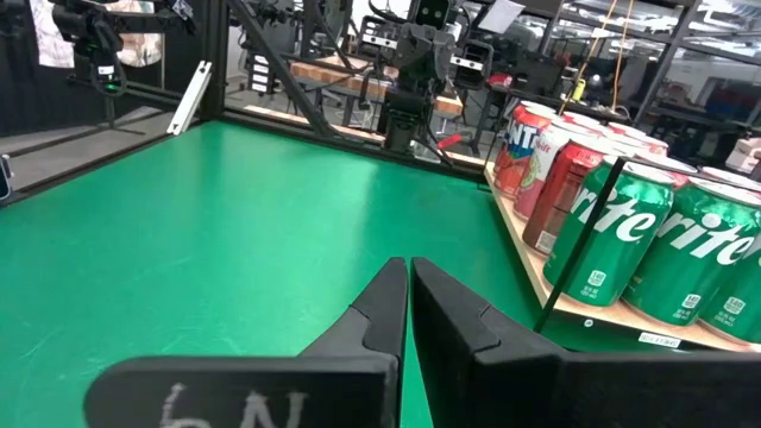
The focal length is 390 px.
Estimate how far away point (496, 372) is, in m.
0.053
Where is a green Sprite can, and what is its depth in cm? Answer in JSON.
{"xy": [709, 230], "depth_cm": 30.6}
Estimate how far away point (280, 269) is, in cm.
37.2
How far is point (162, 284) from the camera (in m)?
0.322
